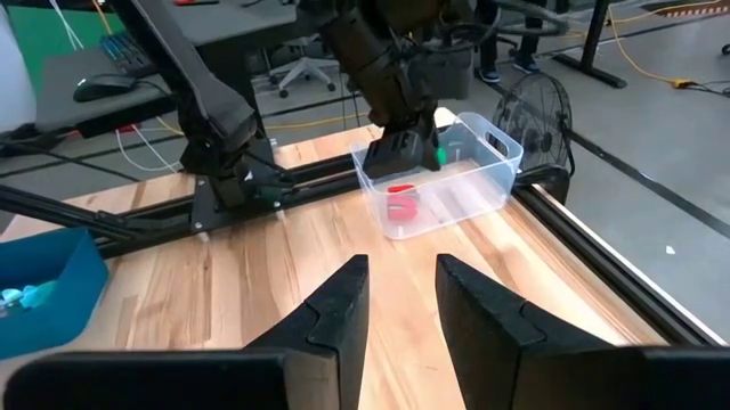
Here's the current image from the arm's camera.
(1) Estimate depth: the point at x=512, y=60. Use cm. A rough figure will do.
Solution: About 315 centimetres.
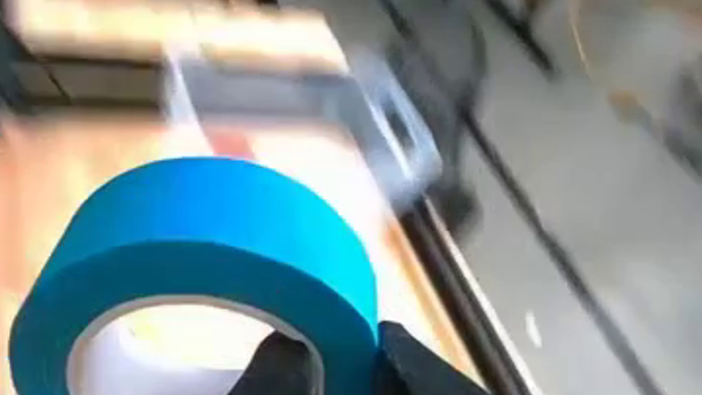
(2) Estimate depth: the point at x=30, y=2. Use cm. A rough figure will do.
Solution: About 58 centimetres.
